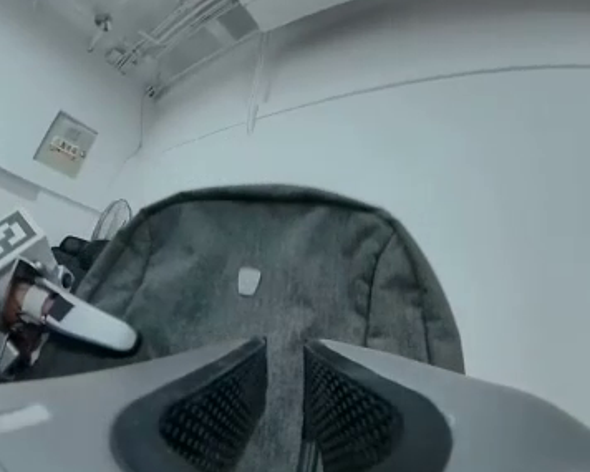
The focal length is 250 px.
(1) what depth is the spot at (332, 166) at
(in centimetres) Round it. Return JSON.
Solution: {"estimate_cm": 104}
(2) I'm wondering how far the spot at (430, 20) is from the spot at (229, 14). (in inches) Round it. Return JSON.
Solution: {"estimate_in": 60}
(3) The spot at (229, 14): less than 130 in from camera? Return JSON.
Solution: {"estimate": true}
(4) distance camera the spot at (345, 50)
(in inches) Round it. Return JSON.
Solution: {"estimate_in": 48}
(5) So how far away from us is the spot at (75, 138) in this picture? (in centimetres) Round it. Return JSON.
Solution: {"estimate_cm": 175}
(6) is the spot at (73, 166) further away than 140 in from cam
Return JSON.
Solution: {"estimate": false}
